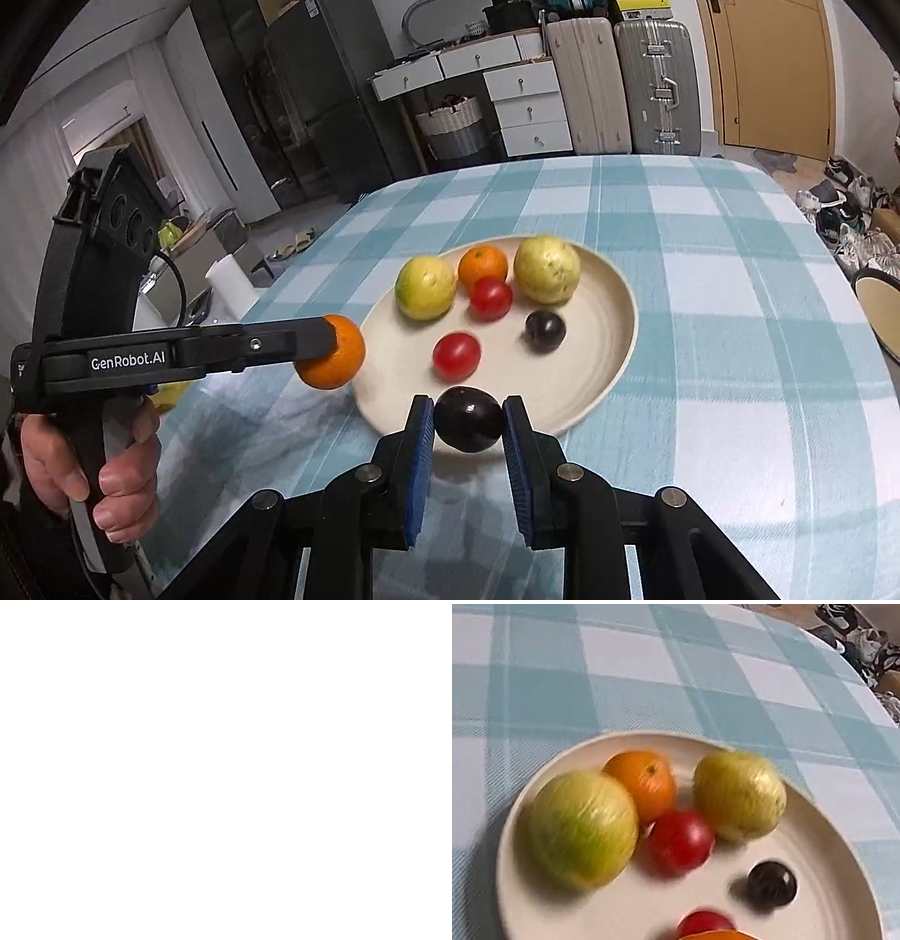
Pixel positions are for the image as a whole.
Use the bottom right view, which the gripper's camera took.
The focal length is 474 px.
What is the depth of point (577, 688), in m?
0.30
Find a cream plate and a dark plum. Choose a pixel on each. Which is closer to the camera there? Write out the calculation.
Cream plate: pixel (831, 854), depth ≈ 28.0 cm
Dark plum: pixel (771, 885), depth ≈ 24.2 cm
Compare the depths: 24.2 < 28.0
Answer: dark plum
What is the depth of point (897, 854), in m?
0.35
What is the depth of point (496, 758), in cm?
23.9
